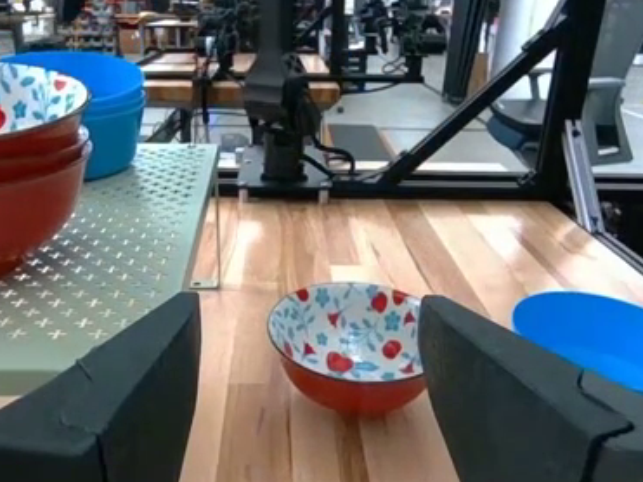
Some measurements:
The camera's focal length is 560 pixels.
(1) Moving the round blue bowl near column 617, row 340 away from the photo's centre by pulling: which side is the puller on, right or left?
a) right b) left
Solution: a
(2) Would the round blue bowl near column 617, row 340 have to move leftward in the picture to reach its centre?
a) no b) yes
Solution: b
